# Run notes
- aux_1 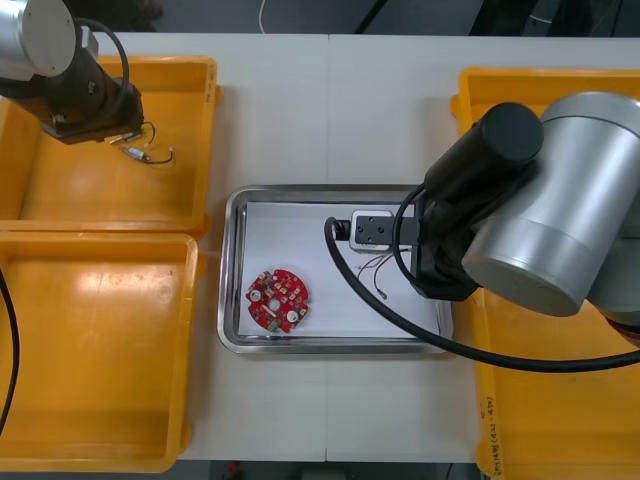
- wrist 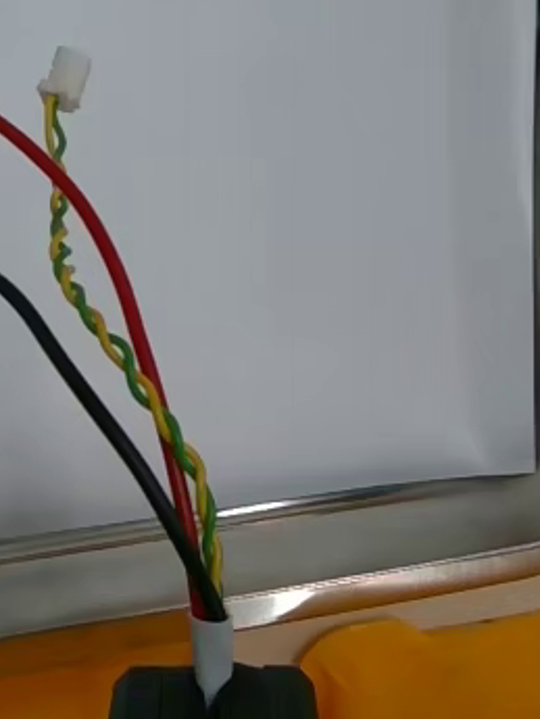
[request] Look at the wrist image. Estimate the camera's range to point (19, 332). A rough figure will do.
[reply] 219 millimeters
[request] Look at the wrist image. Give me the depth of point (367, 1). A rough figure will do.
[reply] 207 millimeters
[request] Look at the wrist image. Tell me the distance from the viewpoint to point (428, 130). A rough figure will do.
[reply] 223 millimeters
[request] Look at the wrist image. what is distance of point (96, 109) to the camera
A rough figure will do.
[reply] 203 millimeters
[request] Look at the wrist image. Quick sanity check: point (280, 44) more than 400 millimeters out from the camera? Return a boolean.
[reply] false
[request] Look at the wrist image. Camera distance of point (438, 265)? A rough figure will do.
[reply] 238 millimeters
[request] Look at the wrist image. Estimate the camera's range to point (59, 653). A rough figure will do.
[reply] 229 millimeters
